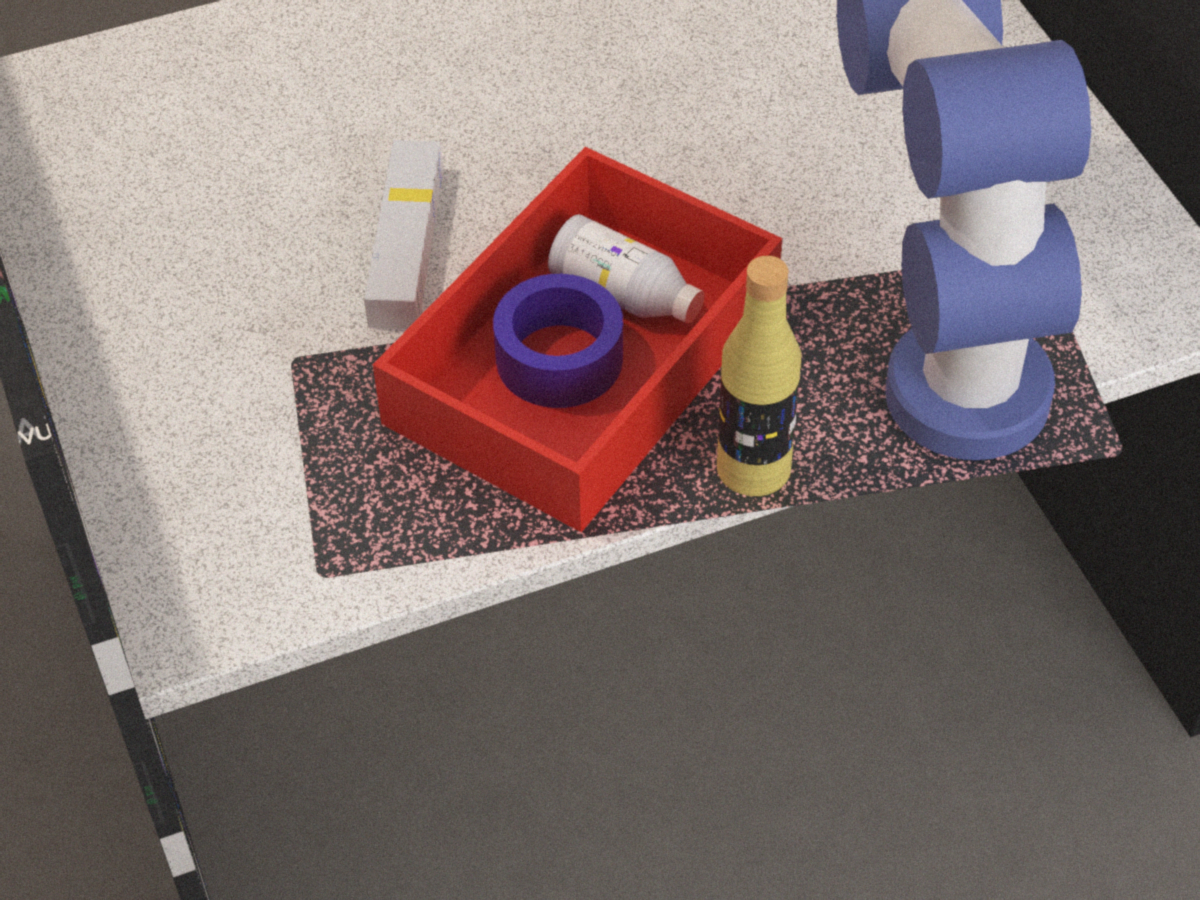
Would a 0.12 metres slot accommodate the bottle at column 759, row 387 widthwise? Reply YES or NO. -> YES
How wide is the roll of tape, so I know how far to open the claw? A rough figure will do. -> The real width of the roll of tape is roughly 0.1 metres.
